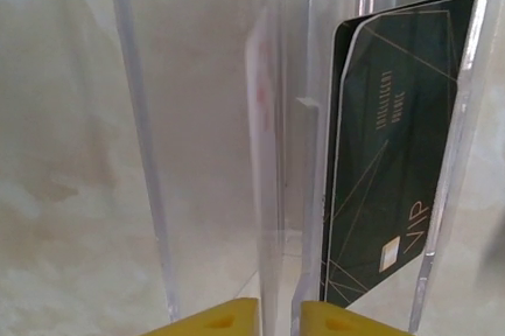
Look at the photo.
<question>How much do the fingers need to go left or right to get in line with the dark credit card at (390, 152)? No need to be exact. Reply in plain English.</question>
<answer>3 cm to the right to line up with the dark credit card at (390, 152).</answer>
<question>Along the approach direction, how far must the gripper still advance to reach the dark credit card at (390, 152)? No need to be exact. Tell me briefly.</question>
<answer>About 4 cm.</answer>
